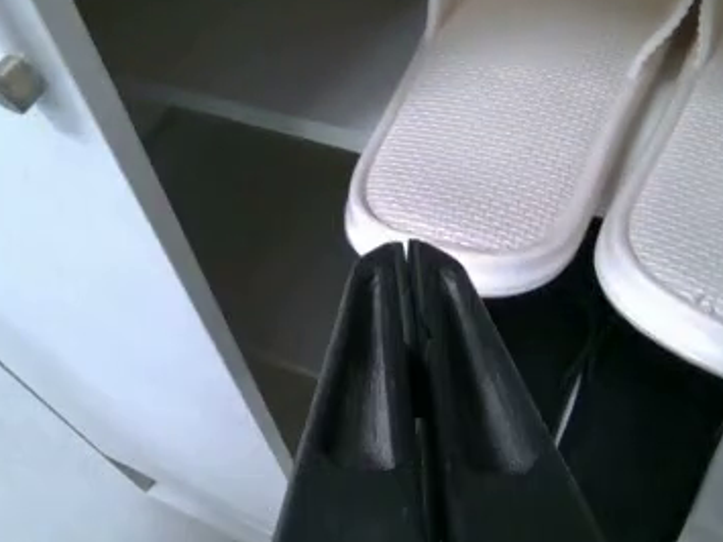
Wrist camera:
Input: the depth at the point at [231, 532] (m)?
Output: 0.729 meters from the camera.
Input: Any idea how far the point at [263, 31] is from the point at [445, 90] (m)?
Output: Somewhere around 0.122 meters.
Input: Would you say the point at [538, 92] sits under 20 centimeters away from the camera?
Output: no
